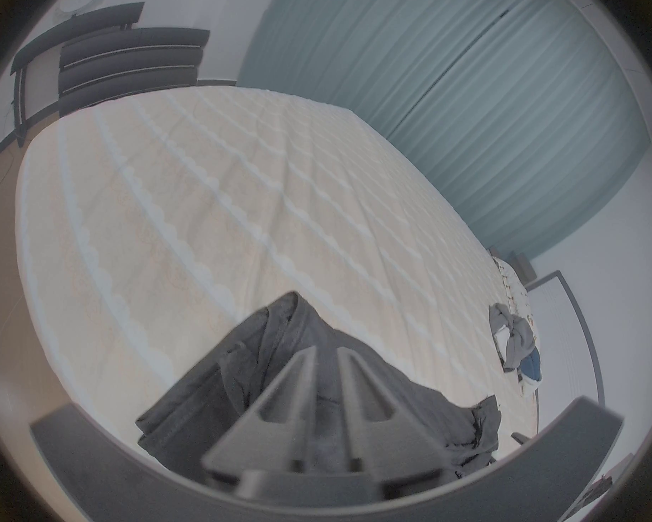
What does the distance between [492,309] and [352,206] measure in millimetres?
636

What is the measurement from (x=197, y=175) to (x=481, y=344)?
0.678m

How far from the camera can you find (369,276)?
0.864ft

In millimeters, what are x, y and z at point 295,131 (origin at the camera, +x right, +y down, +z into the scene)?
(-74, -317, 390)

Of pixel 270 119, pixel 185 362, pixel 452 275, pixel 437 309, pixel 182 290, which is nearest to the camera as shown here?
pixel 185 362

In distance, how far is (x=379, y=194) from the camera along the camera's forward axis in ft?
1.413

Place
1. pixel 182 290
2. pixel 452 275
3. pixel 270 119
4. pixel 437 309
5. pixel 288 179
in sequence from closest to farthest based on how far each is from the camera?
pixel 182 290 → pixel 288 179 → pixel 437 309 → pixel 270 119 → pixel 452 275

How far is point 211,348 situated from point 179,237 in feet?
0.358

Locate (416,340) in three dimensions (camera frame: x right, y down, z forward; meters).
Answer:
(0.138, 0.121, 0.251)

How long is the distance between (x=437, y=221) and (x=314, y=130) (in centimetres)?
52.1

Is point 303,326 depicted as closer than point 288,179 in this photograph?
Yes

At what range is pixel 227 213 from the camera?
194mm

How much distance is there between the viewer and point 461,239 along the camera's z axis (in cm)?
72.1

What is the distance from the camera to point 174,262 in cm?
13.9

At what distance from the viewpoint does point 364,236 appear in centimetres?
30.4

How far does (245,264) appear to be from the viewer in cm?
17.8

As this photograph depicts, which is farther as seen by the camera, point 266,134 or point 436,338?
point 266,134

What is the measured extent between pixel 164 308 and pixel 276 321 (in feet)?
0.315

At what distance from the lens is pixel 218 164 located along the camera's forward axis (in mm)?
219

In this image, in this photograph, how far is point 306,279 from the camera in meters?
0.208

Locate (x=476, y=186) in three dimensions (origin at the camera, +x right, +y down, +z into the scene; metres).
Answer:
(1.157, -0.569, 1.113)

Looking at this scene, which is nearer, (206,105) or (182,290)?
(182,290)

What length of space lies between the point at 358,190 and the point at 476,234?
62.42 inches
